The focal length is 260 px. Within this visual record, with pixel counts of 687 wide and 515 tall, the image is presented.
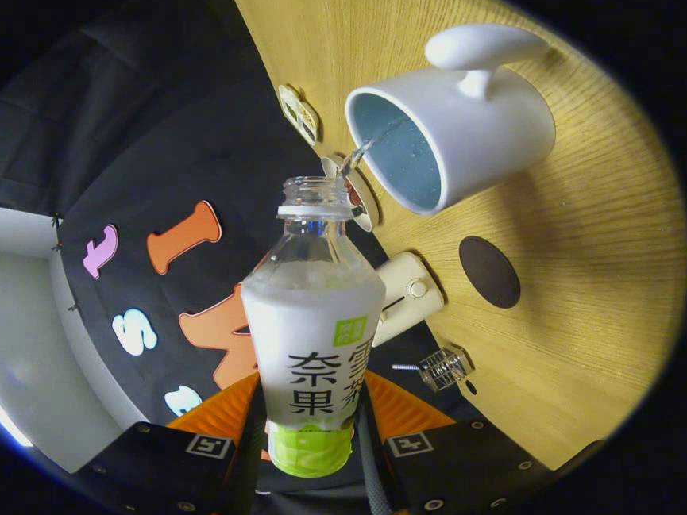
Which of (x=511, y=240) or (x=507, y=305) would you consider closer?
(x=511, y=240)

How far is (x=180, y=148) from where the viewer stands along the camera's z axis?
75.0 centimetres

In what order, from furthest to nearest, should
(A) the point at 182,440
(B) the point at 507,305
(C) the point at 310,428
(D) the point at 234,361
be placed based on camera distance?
(D) the point at 234,361 > (B) the point at 507,305 > (C) the point at 310,428 > (A) the point at 182,440

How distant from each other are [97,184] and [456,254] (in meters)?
1.425

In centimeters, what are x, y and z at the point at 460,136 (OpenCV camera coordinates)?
(3.8, -4.4, 6.8)

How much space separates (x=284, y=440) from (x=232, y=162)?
856 millimetres

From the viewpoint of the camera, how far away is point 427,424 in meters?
0.081

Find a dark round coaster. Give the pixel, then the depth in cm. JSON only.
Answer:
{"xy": [488, 270], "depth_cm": 23.7}

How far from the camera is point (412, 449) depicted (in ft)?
0.194

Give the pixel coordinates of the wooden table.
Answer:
(592, 287)

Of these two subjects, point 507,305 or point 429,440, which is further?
point 507,305

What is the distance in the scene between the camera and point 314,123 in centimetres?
45.4

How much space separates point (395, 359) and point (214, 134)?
3.397ft

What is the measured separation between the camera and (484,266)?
0.791 feet

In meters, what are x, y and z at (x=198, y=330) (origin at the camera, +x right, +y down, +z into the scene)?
(-0.447, 0.261, 0.690)

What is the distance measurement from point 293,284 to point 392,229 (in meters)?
0.415

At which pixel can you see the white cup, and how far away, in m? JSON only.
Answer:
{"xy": [471, 140], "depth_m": 0.070}

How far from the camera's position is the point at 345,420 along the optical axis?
105 mm

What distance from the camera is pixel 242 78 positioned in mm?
769

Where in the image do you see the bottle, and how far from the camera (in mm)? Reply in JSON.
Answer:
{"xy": [312, 328], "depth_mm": 82}

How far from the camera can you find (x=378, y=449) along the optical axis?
0.213ft
